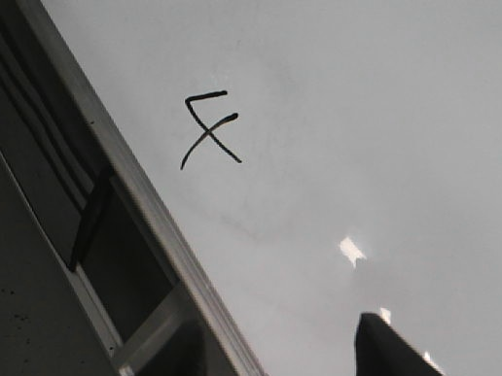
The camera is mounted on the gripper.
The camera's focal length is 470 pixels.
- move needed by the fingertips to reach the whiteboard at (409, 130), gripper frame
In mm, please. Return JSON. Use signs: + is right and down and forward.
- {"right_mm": 90, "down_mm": -14, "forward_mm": 234}
